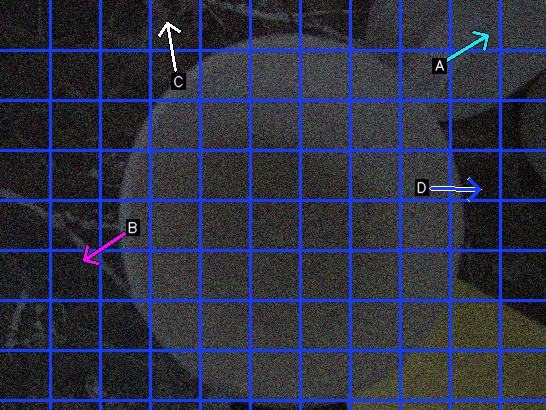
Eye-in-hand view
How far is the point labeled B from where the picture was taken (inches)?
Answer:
Maybe 7.5 inches.
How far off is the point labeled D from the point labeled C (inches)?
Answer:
9.1 inches
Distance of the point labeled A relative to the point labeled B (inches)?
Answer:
9.7 inches
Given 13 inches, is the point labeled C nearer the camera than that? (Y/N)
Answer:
Y
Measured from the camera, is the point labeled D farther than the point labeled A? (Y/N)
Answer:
Y
